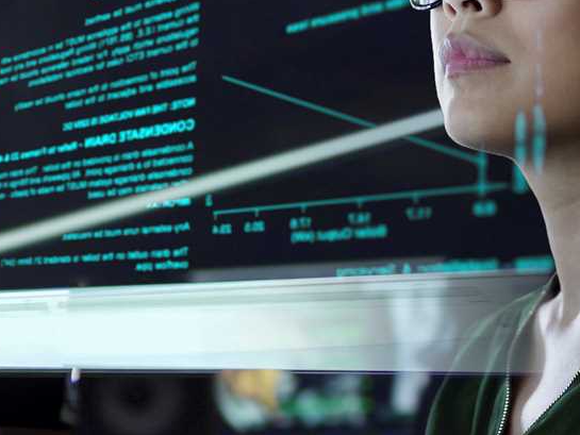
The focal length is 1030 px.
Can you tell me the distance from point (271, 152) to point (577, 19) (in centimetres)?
26

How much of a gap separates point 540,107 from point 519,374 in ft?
0.52

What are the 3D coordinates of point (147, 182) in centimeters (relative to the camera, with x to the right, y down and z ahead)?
(-11, -3, 79)

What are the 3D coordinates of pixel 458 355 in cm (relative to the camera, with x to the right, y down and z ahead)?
(10, 8, 60)

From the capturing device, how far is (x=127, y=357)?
78 centimetres

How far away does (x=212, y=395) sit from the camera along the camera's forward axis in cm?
74

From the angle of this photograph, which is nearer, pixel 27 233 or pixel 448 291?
pixel 448 291

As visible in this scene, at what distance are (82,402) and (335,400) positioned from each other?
0.25 metres

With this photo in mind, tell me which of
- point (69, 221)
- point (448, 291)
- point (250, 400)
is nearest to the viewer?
point (448, 291)

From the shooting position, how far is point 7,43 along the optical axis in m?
0.93

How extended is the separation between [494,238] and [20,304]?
1.48 feet

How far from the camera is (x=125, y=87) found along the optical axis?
82 centimetres

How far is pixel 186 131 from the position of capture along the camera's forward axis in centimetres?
77

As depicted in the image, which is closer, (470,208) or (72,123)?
(470,208)

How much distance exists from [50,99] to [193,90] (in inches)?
7.2

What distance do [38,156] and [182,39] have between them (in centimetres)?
20

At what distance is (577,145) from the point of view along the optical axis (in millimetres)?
514

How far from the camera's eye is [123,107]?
0.82m

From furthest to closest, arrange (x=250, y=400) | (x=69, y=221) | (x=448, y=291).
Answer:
(x=69, y=221) > (x=250, y=400) > (x=448, y=291)

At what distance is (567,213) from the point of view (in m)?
0.53

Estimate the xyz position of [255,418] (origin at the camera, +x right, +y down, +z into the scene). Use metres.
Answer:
(-0.02, 0.14, 0.72)

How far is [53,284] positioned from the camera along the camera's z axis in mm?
850

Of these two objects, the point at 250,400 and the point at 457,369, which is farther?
the point at 250,400
